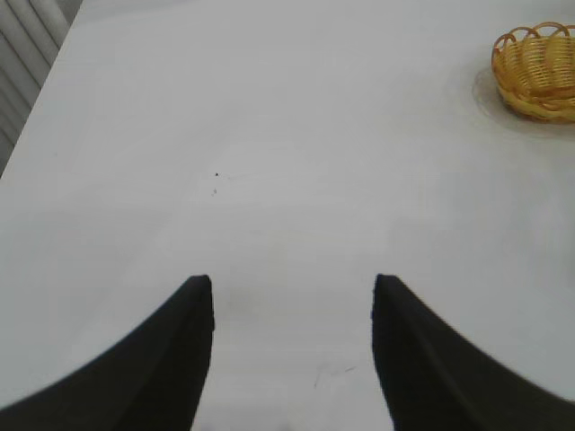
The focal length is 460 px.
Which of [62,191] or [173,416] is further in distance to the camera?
[62,191]

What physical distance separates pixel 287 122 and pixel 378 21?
8.27 inches

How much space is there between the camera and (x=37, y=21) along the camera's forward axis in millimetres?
600

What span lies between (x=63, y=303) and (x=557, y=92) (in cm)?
48.1

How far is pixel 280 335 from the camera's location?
1.152 ft

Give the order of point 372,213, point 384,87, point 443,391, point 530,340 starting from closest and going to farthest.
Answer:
point 443,391 → point 530,340 → point 372,213 → point 384,87

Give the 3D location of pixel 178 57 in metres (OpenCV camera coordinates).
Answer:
(-0.139, -0.176, 0.562)

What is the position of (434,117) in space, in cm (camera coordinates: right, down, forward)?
(14.5, -8.9, 47.9)

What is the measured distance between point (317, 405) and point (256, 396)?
43 millimetres

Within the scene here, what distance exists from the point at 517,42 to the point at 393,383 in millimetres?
474

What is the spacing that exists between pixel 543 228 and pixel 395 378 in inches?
13.54

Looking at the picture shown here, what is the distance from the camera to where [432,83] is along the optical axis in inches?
20.16

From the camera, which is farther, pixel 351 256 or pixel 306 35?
pixel 306 35

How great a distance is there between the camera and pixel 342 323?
1.160 feet

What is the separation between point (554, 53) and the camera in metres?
0.470

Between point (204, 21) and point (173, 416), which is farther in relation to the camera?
point (204, 21)

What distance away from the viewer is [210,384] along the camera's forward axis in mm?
334

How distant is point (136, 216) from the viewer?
425 millimetres

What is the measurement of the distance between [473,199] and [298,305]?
183mm

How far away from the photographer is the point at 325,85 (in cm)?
51.9

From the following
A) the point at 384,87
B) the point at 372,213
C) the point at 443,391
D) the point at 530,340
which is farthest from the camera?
the point at 384,87

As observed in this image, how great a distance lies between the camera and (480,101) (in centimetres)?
48.9

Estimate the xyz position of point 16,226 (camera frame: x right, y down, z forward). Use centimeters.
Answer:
(-25.1, 2.1, 42.5)
